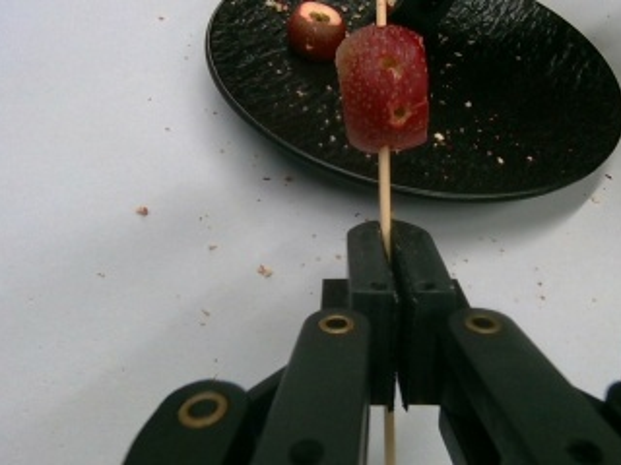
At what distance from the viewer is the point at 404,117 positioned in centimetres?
8.0

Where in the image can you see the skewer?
(383, 183)

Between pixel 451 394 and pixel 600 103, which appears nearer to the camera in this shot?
pixel 451 394

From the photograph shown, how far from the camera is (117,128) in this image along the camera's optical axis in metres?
0.20

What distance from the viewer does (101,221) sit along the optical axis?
16.4 cm

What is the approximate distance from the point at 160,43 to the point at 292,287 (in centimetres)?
16.7

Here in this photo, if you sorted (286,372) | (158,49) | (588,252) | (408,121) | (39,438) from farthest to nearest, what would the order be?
(158,49) → (588,252) → (39,438) → (408,121) → (286,372)

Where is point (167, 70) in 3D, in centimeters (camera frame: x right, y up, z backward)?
(-7.3, 8.3, -22.1)

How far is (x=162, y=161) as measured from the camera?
0.18 m

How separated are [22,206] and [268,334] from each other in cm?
10.8

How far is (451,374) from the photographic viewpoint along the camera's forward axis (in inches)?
2.76

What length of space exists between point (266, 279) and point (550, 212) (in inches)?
5.02

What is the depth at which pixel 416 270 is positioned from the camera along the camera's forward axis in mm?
81

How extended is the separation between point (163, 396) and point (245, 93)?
0.12 meters

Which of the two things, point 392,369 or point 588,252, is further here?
point 588,252

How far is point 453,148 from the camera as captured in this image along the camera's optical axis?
0.601ft

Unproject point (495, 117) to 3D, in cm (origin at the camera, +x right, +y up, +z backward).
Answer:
(9.1, 5.7, -20.0)

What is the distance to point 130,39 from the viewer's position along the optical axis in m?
0.24
